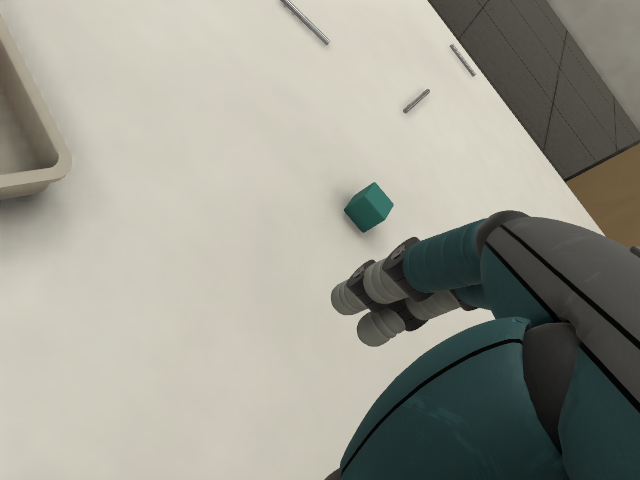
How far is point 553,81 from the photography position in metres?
4.558

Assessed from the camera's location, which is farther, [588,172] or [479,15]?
[479,15]

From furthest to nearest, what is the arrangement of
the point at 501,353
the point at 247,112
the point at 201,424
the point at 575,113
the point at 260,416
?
the point at 575,113
the point at 247,112
the point at 260,416
the point at 201,424
the point at 501,353

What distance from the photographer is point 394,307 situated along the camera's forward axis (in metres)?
0.179

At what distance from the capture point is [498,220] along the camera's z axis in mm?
118

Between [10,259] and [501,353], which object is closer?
[501,353]

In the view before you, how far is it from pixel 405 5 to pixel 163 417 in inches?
27.50

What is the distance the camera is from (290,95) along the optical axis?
1.661 feet

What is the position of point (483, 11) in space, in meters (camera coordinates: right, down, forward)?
(1.195, -1.669, 4.050)

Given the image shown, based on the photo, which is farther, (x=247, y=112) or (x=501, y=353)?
(x=247, y=112)

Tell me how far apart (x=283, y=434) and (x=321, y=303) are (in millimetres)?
106

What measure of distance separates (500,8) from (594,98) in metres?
1.617

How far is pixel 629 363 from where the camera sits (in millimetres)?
63

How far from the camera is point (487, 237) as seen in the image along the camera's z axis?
11.8 cm

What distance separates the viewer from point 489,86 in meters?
0.898

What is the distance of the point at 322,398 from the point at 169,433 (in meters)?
0.115

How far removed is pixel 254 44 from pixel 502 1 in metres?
4.715

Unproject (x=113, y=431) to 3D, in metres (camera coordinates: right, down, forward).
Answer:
(-0.103, 0.095, 0.275)

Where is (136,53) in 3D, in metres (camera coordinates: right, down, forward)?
(-0.132, -0.134, 0.399)

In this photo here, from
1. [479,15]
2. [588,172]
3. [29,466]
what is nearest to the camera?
[29,466]

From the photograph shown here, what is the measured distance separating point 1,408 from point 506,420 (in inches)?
9.75

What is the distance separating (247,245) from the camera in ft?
1.279

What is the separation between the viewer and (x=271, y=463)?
32.7cm
